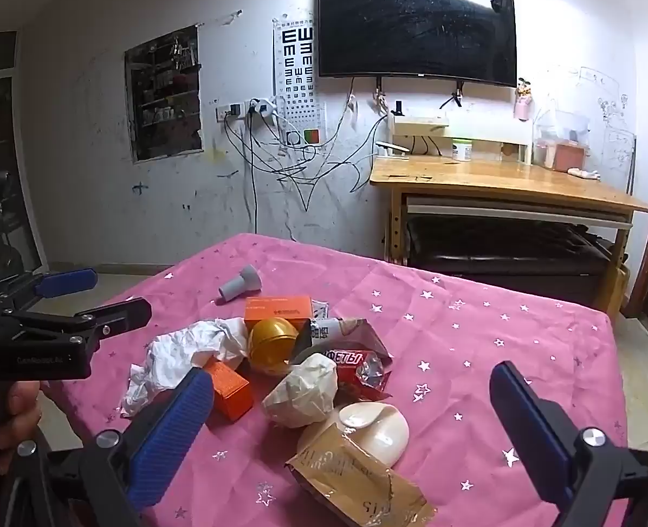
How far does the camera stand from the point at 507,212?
0.962 metres

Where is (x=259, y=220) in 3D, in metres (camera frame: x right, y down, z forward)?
(-0.371, -0.245, 1.884)

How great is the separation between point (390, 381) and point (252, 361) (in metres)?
0.111

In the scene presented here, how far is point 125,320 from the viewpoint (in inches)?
6.69

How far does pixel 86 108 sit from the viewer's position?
1776 millimetres

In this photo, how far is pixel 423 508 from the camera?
0.446 feet

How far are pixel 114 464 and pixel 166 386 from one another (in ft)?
0.590

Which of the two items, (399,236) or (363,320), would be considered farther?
(399,236)

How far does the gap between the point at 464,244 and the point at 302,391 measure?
112.9cm

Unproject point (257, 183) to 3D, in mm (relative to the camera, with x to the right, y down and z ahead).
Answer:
(-372, -444, 1790)

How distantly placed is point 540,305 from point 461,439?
0.215m

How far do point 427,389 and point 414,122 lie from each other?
1.448 metres

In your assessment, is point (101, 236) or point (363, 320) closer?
point (363, 320)

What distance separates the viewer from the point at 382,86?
1.455 metres

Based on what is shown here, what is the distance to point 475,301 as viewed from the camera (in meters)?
0.345

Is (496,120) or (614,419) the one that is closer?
(614,419)

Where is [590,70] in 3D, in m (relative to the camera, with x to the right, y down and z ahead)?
(1.418, -1.083, 1.132)

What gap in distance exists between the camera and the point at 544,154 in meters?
1.330

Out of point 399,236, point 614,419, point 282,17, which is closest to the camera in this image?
point 614,419

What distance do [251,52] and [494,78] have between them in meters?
1.248

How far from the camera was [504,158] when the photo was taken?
4.828ft

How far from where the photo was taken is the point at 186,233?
6.658 ft

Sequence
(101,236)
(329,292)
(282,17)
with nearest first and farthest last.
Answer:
1. (329,292)
2. (282,17)
3. (101,236)
